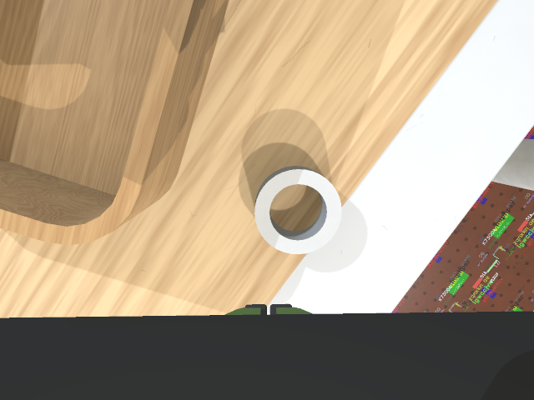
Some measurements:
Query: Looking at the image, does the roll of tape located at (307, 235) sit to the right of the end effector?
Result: Yes
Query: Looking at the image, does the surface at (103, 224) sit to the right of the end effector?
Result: No
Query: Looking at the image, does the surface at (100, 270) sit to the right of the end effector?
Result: No
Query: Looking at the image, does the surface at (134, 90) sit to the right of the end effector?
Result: No
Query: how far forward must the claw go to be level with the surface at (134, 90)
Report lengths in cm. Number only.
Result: 10.3
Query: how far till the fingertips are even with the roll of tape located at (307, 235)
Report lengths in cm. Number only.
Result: 9.6
